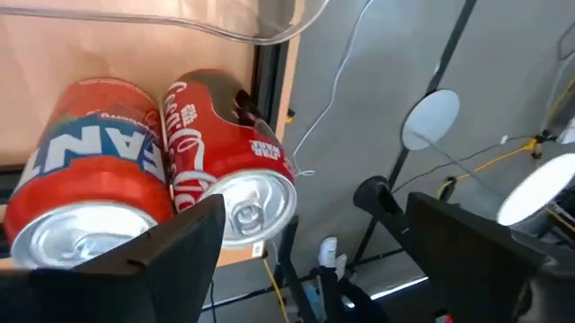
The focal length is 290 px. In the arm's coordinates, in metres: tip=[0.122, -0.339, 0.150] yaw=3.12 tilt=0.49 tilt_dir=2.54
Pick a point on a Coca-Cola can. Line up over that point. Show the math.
Coca-Cola can: at (233, 170)
Spot straight below the gripper: (265, 147)
Error right in the picture ≈ -0.019 m
Error up in the picture ≈ -0.003 m
Picture right, in the arm's axes = (cos(yaw), sin(yaw)) = (cos(3.12), sin(3.12)) = (-1.000, 0.022)
Picture up, in the arm's axes = (-sin(yaw), cos(yaw)) = (-0.022, -1.000)
Move = error right × picture right + error up × picture up = -0.019 × (-1.000, 0.022) + (-0.003) × (-0.022, -1.000) = (0.019, 0.003) m
Target = tip + move = (0.122, -0.339) + (0.019, 0.003) = (0.141, -0.336) m
Length of the move = √(0.019² + 0.003²) = 0.019 m
Lined up to begin with (within 0.02 m)? 0.019 < 0.02, so yes
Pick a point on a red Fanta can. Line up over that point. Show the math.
Red Fanta can: at (90, 170)
Spot straight below the gripper: (265, 147)
Error right in the picture ≈ -0.076 m
Error up in the picture ≈ 0.004 m
Picture right, in the arm's axes = (cos(yaw), sin(yaw)) = (cos(3.12), sin(3.12)) = (-1.000, 0.022)
Picture up, in the arm's axes = (-sin(yaw), cos(yaw)) = (-0.022, -1.000)
Move = error right × picture right + error up × picture up = -0.076 × (-1.000, 0.022) + 0.004 × (-0.022, -1.000) = (0.076, -0.006) m
Target = tip + move = (0.122, -0.339) + (0.076, -0.006) = (0.198, -0.345) m
Length of the move = √(0.076² + (-0.006)²) = 0.076 m
Lined up to begin with (within 0.02 m)? 0.076 ≥ 0.02, so no
